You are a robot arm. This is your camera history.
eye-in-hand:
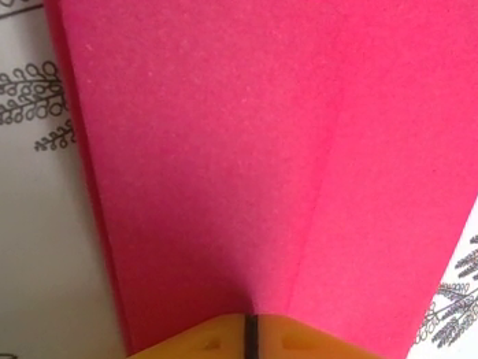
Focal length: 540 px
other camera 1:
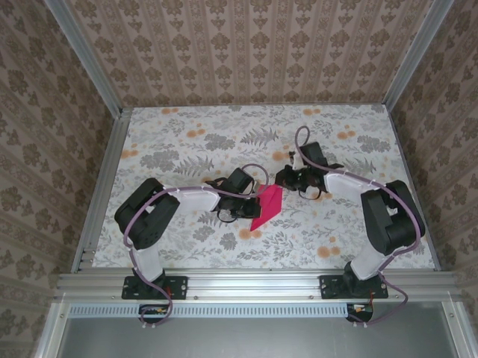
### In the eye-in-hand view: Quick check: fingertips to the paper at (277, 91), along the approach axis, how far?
About 1.1cm

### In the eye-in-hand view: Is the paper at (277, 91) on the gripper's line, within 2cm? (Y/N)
N

